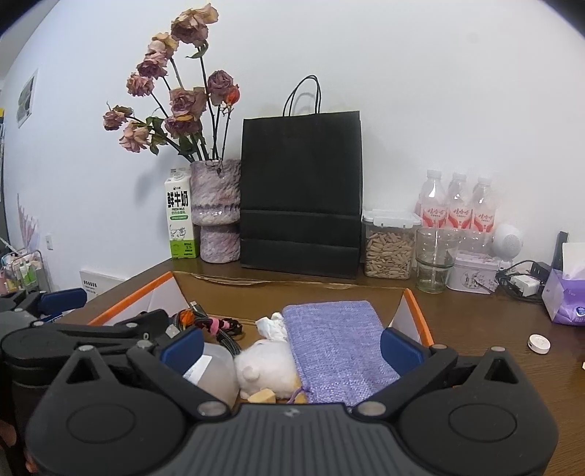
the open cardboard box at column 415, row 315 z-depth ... 0.260 meters.
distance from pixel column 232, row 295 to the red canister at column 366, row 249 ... Red canister not found.
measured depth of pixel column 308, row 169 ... 0.510 meters.
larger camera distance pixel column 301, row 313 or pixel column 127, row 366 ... Pixel column 301, row 313.
